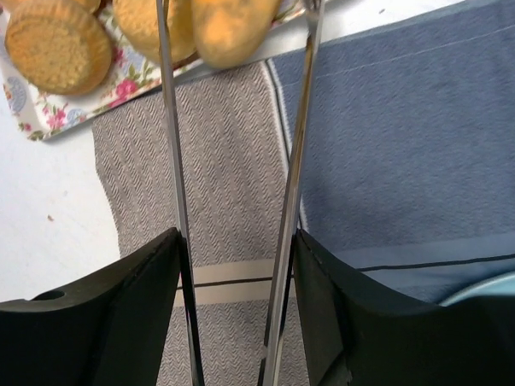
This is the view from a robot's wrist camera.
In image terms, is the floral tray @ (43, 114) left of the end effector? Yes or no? Yes
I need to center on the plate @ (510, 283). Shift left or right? right
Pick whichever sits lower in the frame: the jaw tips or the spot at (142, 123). The jaw tips
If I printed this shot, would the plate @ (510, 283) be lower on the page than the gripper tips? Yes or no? Yes
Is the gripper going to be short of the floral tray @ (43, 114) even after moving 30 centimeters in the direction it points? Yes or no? No
